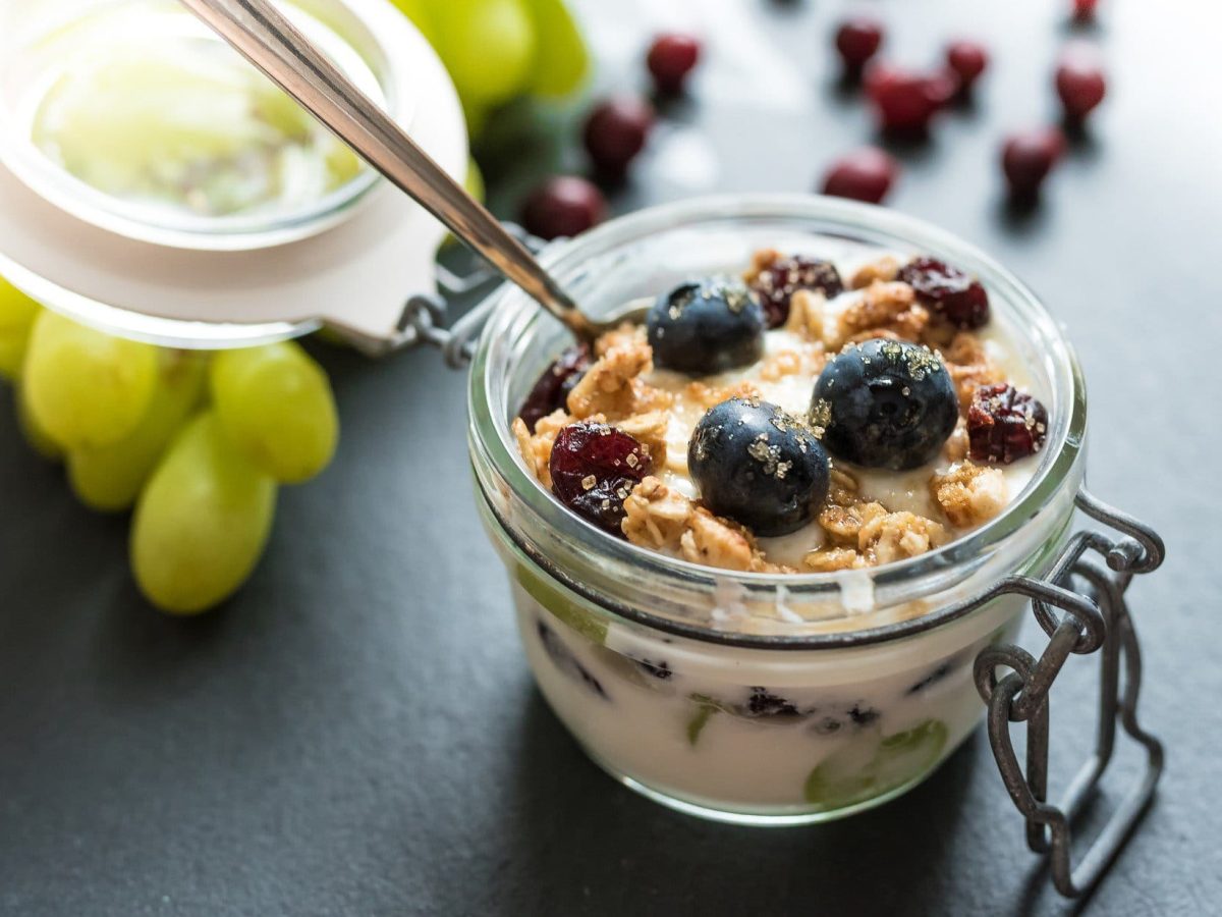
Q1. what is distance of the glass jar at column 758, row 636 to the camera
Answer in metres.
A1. Approximately 0.225 m.

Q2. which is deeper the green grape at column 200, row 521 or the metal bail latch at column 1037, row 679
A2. The green grape, I'd say.

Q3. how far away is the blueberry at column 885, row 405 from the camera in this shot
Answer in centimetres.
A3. 23.6 cm, roughly.

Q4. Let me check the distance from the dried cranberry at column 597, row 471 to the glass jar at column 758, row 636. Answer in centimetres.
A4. Somewhere around 3.0 cm.

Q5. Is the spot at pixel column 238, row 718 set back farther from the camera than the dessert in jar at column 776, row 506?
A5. Yes.

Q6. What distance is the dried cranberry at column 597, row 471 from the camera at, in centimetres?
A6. Close to 23.8 cm.

